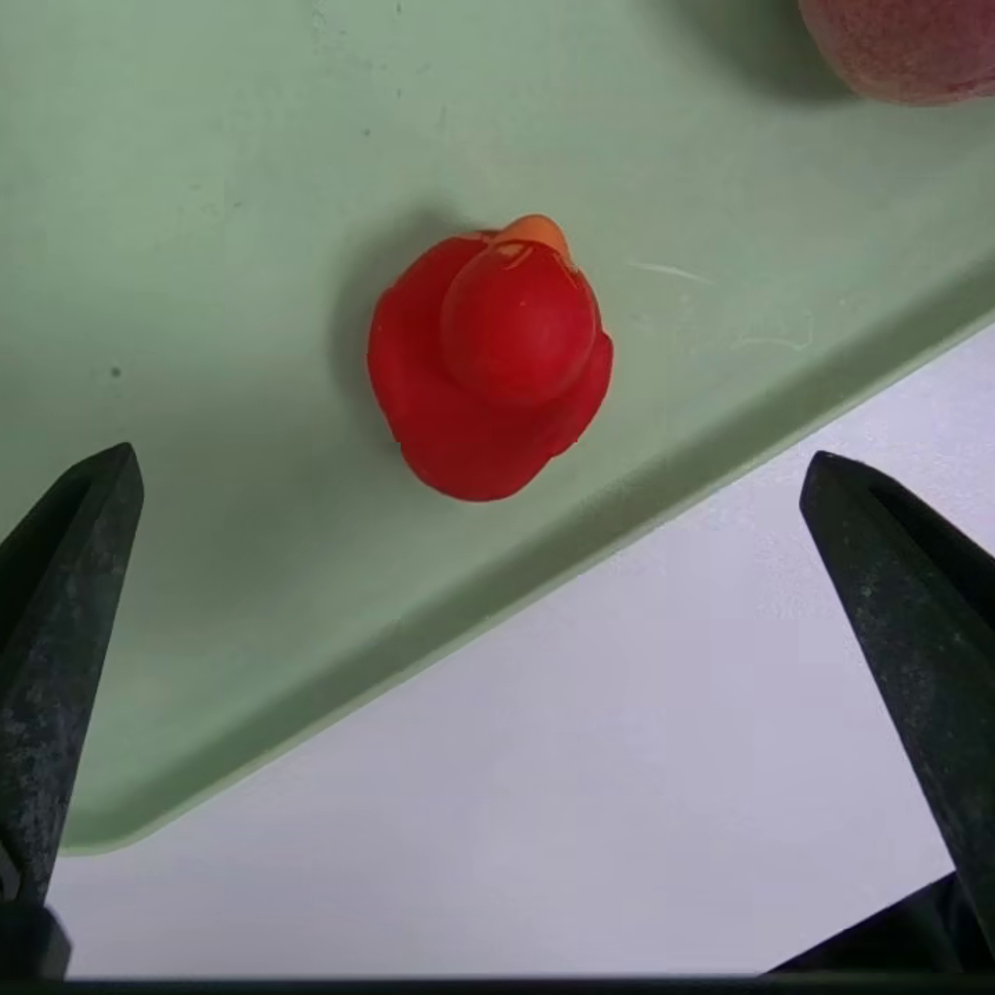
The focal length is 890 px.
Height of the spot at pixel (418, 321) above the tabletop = 0.025 m
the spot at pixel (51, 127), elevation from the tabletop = 0.000 m
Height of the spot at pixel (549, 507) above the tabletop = 0.000 m
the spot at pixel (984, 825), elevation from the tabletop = 0.115 m
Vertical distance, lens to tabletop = 0.183 m
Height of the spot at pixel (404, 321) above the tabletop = 0.024 m
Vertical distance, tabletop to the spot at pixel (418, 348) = 0.025 m
